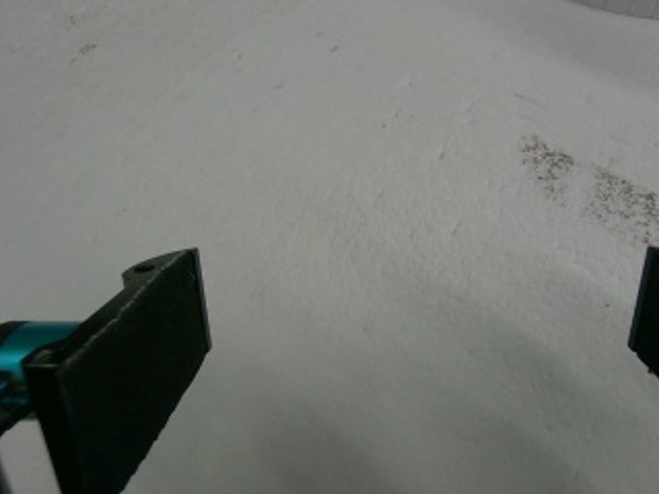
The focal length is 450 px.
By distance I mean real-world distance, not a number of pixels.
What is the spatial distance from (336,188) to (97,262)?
0.086 m

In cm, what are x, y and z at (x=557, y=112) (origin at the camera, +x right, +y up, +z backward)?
(8.6, 5.1, -16.1)

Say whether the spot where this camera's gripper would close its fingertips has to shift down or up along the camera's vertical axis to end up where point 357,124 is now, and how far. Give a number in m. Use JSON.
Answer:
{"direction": "up", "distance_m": 0.056}

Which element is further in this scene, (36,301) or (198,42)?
(198,42)

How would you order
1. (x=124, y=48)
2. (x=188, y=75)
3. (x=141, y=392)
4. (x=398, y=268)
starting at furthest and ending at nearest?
(x=124, y=48) → (x=188, y=75) → (x=398, y=268) → (x=141, y=392)

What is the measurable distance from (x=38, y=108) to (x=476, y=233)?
20.2 cm

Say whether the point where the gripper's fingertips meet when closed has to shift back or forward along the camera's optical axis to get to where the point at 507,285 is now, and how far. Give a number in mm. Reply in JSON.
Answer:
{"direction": "forward", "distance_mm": 18}

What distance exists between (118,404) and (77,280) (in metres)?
0.106

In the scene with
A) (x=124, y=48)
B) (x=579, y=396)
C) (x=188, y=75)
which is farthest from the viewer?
(x=124, y=48)

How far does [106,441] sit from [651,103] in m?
0.194

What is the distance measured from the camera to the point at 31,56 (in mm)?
238

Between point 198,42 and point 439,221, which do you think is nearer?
point 439,221

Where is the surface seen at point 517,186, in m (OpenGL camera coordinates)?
(0.064, 0.021, -0.147)

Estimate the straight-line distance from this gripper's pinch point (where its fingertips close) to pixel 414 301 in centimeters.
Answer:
2.3

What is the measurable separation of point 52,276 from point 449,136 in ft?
0.487

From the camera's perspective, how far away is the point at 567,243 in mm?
133

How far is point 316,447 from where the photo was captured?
0.116 meters

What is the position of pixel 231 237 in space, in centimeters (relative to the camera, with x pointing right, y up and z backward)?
(-3.3, 0.3, -15.6)

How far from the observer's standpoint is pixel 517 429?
0.109m

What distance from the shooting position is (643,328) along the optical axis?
84 mm

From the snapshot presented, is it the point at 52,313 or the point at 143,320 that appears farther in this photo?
the point at 52,313

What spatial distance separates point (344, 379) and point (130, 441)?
0.064 metres

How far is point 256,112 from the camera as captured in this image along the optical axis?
0.188m

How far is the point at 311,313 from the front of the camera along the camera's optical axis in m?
0.136

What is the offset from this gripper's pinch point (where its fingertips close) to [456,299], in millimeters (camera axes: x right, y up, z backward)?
(19, -7, -19)

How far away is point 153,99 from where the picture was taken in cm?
20.3

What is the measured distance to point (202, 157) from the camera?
0.179 metres
